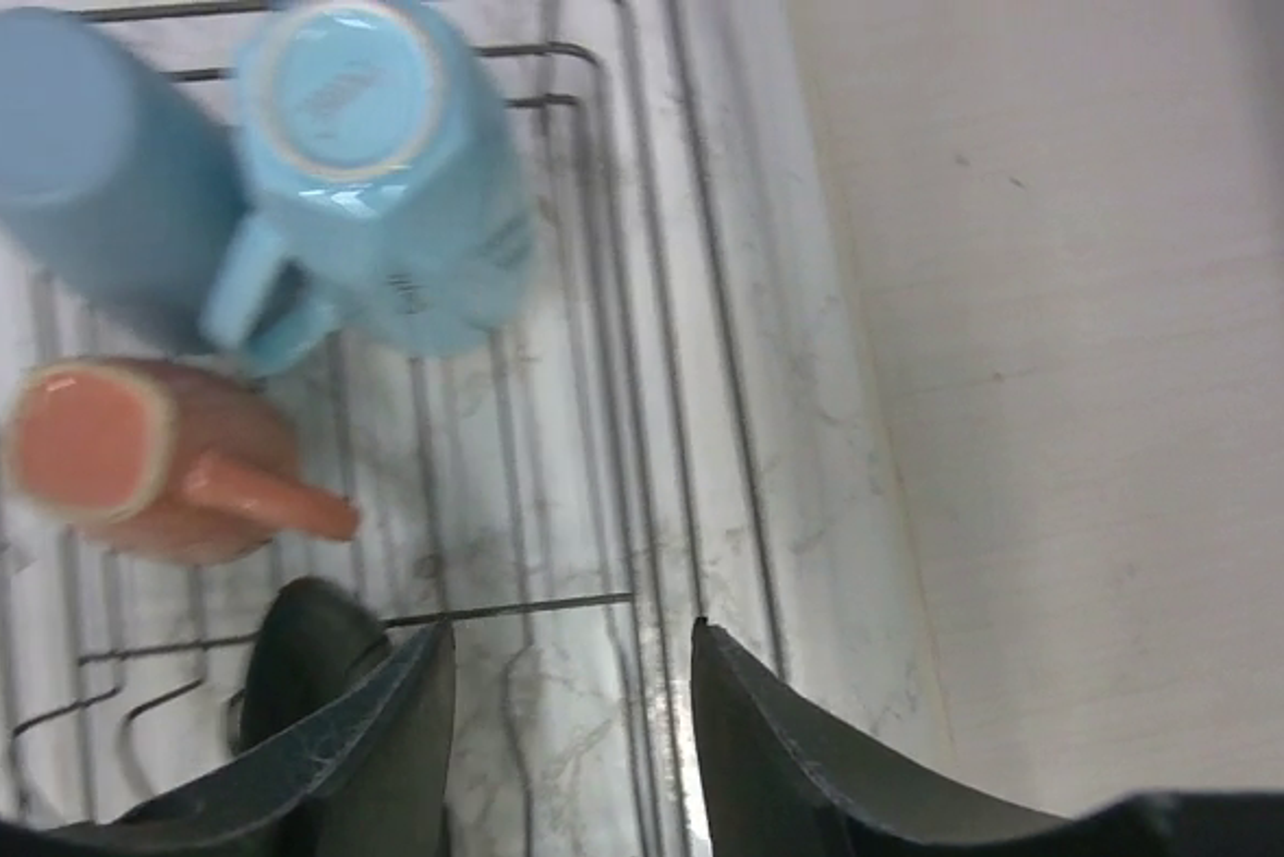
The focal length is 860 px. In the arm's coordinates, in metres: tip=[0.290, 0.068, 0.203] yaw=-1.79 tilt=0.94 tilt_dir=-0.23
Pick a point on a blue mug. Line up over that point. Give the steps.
Blue mug: pixel (376, 142)
Where the gripper would land: (569, 611)
Offset right in the image: about -0.048 m
Offset up in the image: about 0.118 m
Image right, in the arm's axes = (cos(yaw), sin(yaw)) = (cos(-1.79), sin(-1.79)) = (-0.217, -0.976)
Image up, in the arm's axes = (-sin(yaw), cos(yaw)) = (0.976, -0.217)
Move = offset right * image right + offset up * image up = -0.048 * (-0.217, -0.976) + 0.118 * (0.976, -0.217) = (0.126, 0.021) m
Target = tip + move = (0.290, 0.068) + (0.126, 0.021) = (0.416, 0.089) m
Distance to move = sqrt(0.126^2 + 0.021^2) = 0.128 m
Already lined up (within 0.02 m)? 0.128 >= 0.02, so no
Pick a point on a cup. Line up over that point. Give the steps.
Cup: pixel (158, 456)
Where the gripper would land: (569, 611)
Offset right in the image: about -0.110 m
Offset up in the image: about 0.045 m
Image right, in the arm's axes = (cos(yaw), sin(yaw)) = (cos(-1.79), sin(-1.79)) = (-0.217, -0.976)
Image up, in the arm's axes = (-sin(yaw), cos(yaw)) = (0.976, -0.217)
Move = offset right * image right + offset up * image up = -0.110 * (-0.217, -0.976) + 0.045 * (0.976, -0.217) = (0.068, 0.098) m
Target = tip + move = (0.290, 0.068) + (0.068, 0.098) = (0.358, 0.166) m
Distance to move = sqrt(0.068^2 + 0.098^2) = 0.119 m
Already lined up (within 0.02 m)? 0.119 >= 0.02, so no
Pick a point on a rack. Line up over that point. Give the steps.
Rack: pixel (522, 474)
Where the gripper would land: (569, 611)
Offset right in the image: about -0.019 m
Offset up in the image: about 0.055 m
Image right, in the arm's axes = (cos(yaw), sin(yaw)) = (cos(-1.79), sin(-1.79)) = (-0.217, -0.976)
Image up, in the arm's axes = (-sin(yaw), cos(yaw)) = (0.976, -0.217)
Move = offset right * image right + offset up * image up = -0.019 * (-0.217, -0.976) + 0.055 * (0.976, -0.217) = (0.058, 0.007) m
Target = tip + move = (0.290, 0.068) + (0.058, 0.007) = (0.348, 0.075) m
Distance to move = sqrt(0.058^2 + 0.007^2) = 0.058 m
Already lined up (within 0.02 m)? 0.058 >= 0.02, so no
